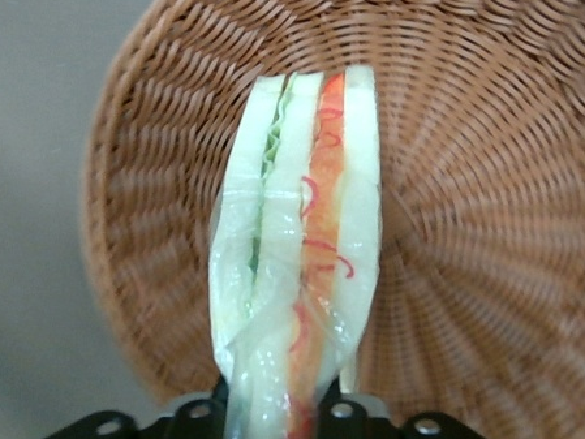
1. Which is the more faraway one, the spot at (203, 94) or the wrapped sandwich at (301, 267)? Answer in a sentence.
Between the wrapped sandwich at (301, 267) and the spot at (203, 94), the one that lies farther from the camera is the spot at (203, 94).
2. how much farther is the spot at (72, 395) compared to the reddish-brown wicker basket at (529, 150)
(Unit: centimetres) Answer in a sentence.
The front-to-back separation from the reddish-brown wicker basket at (529, 150) back to the spot at (72, 395) is 9.7 cm.
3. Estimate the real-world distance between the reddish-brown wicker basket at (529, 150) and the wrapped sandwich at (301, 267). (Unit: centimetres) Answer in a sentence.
In the real scene, the reddish-brown wicker basket at (529, 150) and the wrapped sandwich at (301, 267) are separated by 16.5 cm, point to point.
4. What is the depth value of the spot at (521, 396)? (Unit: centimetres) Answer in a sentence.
The estimated depth of the spot at (521, 396) from the camera is 25.2 cm.
